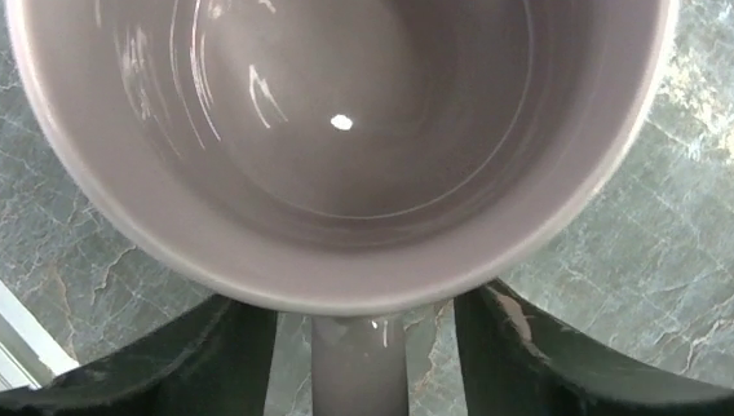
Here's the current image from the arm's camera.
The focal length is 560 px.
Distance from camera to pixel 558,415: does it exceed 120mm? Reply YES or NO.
NO
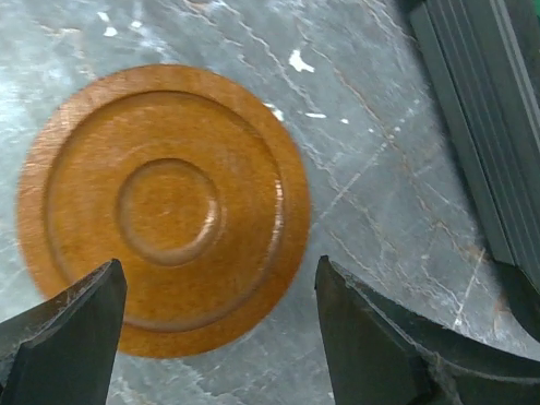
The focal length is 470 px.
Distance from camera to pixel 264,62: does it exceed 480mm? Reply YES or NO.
NO
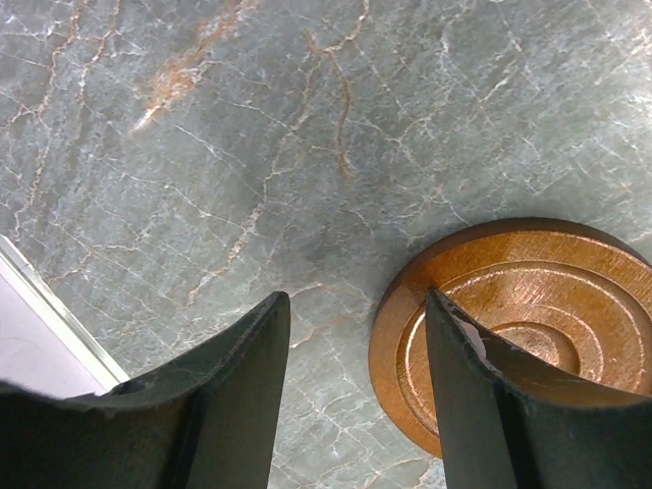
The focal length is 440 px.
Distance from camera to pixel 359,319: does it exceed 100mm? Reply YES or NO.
YES
